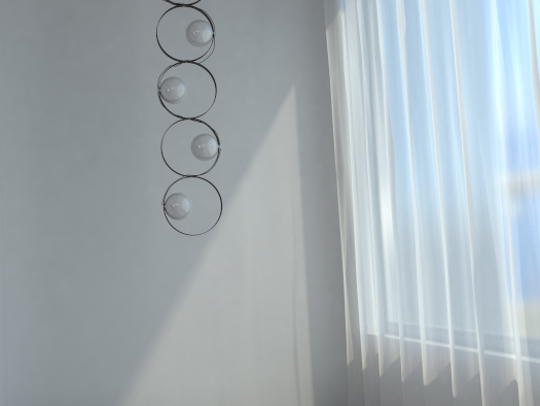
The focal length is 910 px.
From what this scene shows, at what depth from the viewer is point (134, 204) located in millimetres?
5837

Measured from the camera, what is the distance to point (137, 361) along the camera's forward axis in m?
5.76

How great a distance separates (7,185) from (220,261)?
1.45 meters

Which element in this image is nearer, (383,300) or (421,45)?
(421,45)

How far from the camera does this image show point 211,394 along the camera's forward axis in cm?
584

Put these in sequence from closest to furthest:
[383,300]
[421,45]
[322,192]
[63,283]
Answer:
[421,45] < [383,300] < [63,283] < [322,192]

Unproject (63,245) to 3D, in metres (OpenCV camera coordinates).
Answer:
(-1.31, 0.27, 5.72)

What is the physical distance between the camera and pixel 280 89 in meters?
6.11

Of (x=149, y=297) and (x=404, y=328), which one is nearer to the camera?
(x=404, y=328)

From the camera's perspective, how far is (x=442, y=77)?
13.9ft

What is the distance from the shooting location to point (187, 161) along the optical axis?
5.93 meters

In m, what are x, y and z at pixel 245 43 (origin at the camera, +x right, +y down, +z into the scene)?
(-0.17, -1.06, 6.09)

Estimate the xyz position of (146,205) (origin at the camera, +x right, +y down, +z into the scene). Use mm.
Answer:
(-798, 17, 5856)

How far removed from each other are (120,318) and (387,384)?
1.73 m

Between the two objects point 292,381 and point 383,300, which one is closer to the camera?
point 383,300

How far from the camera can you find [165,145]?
5.91 m

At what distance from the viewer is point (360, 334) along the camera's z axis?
5.45 metres

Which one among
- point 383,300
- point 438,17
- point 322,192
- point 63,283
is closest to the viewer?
point 438,17

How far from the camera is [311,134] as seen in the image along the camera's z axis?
6125 mm

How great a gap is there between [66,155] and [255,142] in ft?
4.08

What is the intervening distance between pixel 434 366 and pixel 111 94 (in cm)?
273

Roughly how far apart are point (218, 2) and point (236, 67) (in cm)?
46

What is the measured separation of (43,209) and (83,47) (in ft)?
3.57
